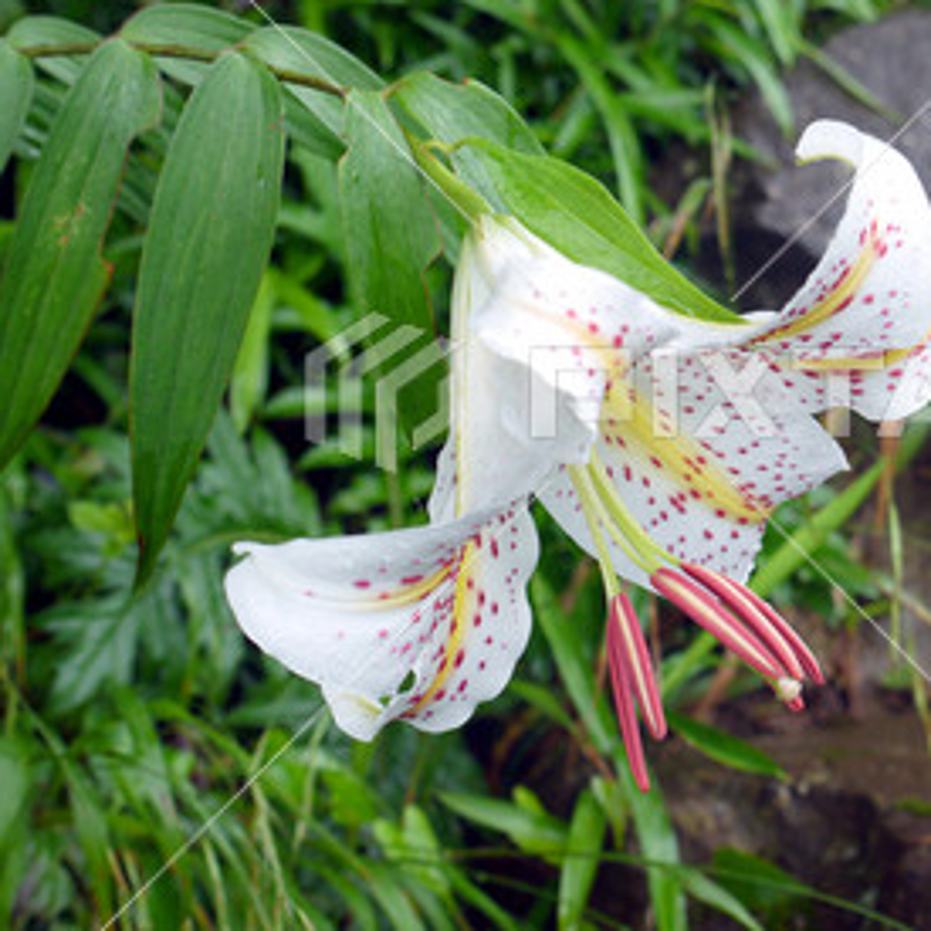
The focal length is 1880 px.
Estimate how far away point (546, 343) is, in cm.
44.3
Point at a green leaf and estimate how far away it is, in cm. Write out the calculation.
Location: (201, 279)
Edges: (140, 577), (242, 55)
Size in pixels = √((242 - 140)² + (577 - 55)²) = 532 px
True size ≈ 13.7 cm
Distance = focal length · true size / size in pixels = 1880 · 13.7 / 532 = 48.4 cm
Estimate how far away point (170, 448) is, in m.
0.476
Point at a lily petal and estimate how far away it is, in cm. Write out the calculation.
Location: (394, 614)
Edges: (238, 621), (526, 607)
Size in pixels = √((526 - 238)² + (621 - 607)²) = 288 px
True size ≈ 7.1 cm
Distance = focal length · true size / size in pixels = 1880 · 7.1 / 288 = 46.3 cm
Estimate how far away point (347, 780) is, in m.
0.760
